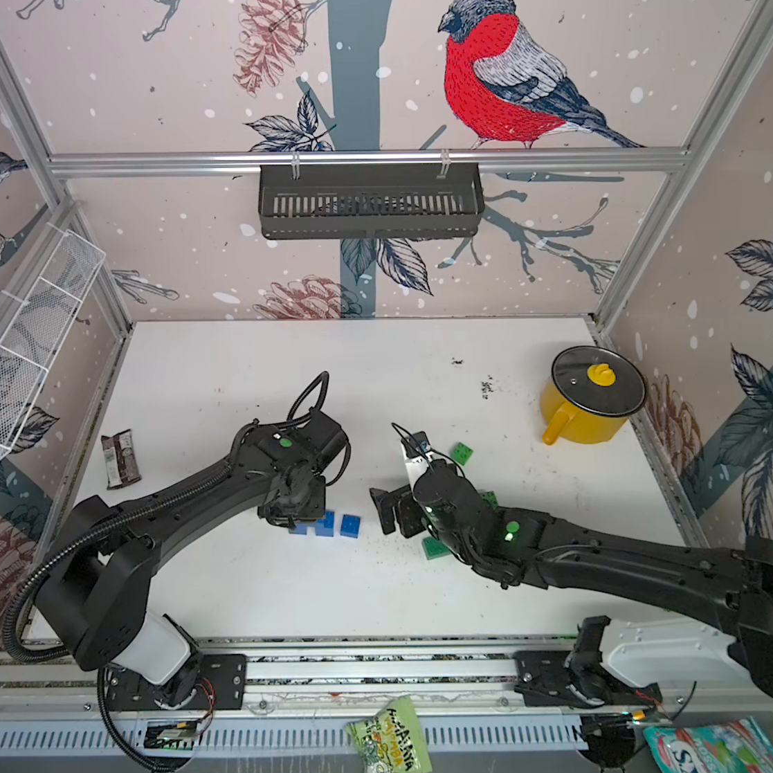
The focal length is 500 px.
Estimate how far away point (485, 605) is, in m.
0.83
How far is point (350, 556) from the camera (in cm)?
87.2
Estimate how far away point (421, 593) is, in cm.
83.8
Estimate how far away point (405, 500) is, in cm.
71.1
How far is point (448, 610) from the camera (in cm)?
82.2
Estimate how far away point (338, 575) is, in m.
0.85
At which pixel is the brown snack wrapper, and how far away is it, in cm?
(120, 458), 98.2 cm
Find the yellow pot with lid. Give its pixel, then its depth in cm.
(592, 393), 94.5 cm
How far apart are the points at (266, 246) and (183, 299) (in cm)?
26.7
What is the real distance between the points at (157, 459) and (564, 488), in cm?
78.5
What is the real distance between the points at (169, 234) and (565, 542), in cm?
94.0
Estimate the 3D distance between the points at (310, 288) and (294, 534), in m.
0.58
